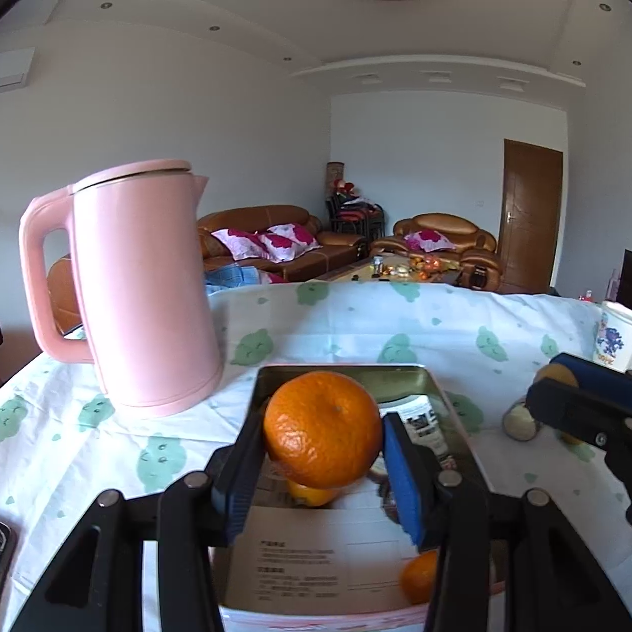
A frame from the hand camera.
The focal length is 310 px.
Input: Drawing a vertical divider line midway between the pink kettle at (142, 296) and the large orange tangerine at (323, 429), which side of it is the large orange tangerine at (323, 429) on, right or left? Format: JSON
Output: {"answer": "right"}
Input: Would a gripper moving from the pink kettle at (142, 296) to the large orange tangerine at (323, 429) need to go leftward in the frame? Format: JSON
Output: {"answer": "no"}
